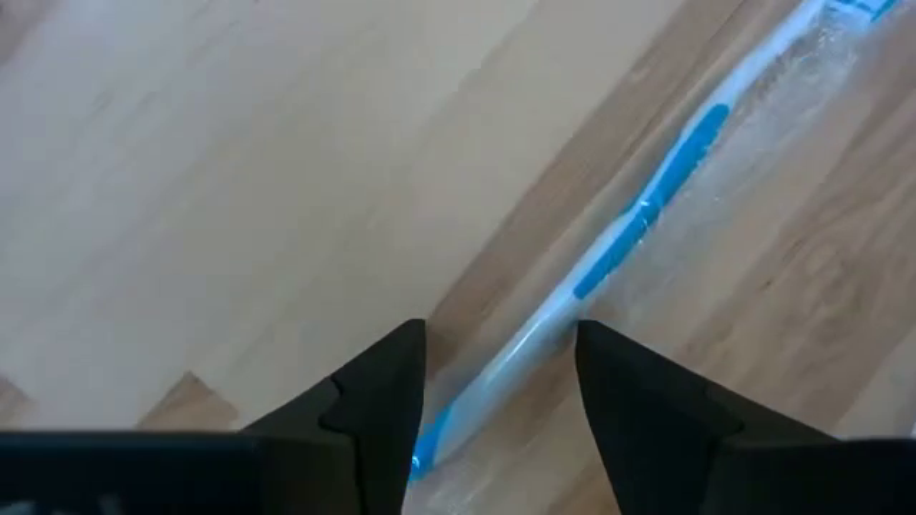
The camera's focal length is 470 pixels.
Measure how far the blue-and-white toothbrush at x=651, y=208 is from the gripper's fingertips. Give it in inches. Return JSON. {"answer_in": 1.9}
